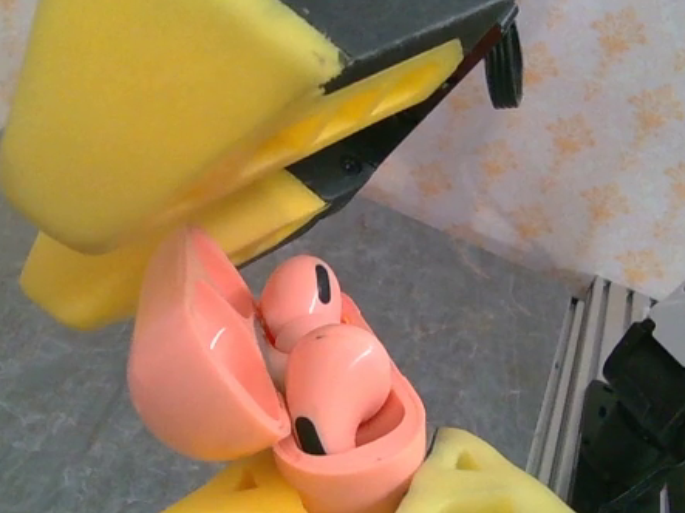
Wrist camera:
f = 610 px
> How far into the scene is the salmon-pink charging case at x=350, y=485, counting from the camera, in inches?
2.9 inches
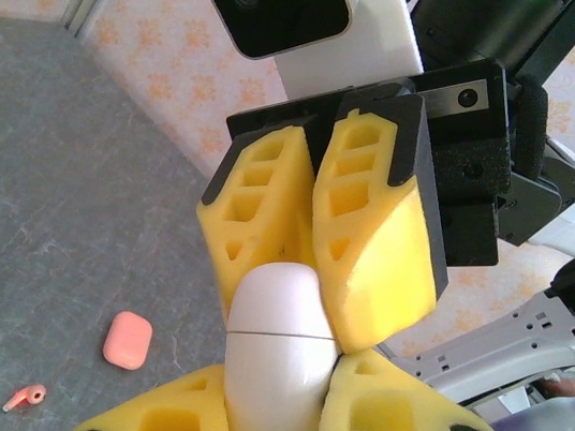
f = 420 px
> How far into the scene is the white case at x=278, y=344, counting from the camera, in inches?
2.9 inches
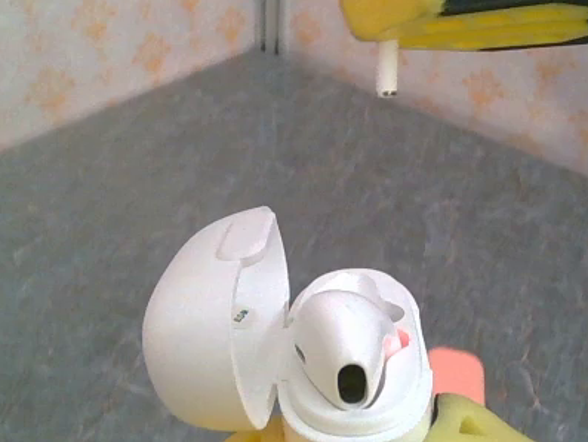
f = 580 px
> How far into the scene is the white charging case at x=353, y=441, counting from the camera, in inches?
2.7 inches
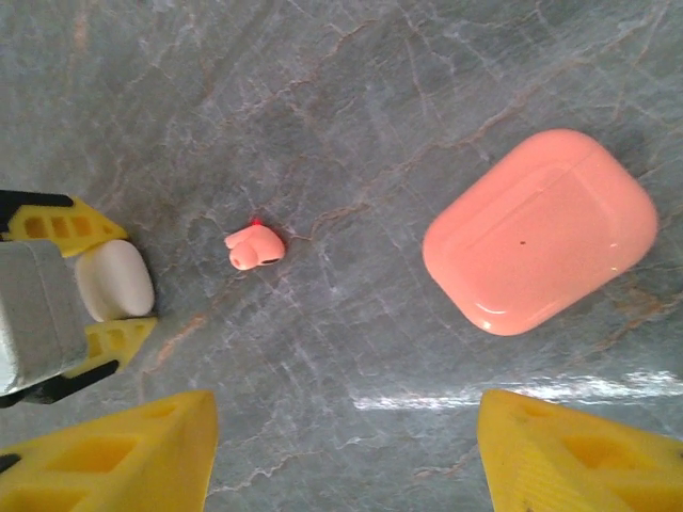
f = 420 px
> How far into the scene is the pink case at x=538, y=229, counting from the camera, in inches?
4.5 inches
